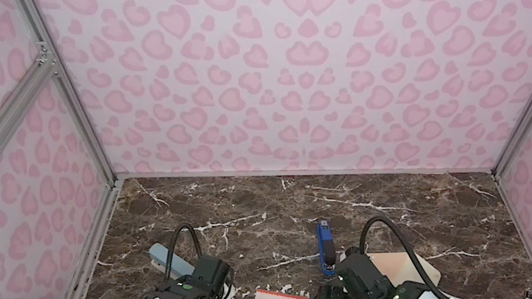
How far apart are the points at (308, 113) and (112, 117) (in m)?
0.533
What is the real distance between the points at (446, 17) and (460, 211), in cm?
50.9
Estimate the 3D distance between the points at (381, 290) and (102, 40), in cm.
83.5
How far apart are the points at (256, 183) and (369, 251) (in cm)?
38.9
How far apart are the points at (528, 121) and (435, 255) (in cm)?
44.5
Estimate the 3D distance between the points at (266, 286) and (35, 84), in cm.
67.1
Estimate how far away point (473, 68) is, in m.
1.014
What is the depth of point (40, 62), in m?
0.918
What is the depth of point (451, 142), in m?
1.196
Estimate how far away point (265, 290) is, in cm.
98.2
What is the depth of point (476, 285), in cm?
98.9
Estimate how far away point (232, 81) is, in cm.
103.9
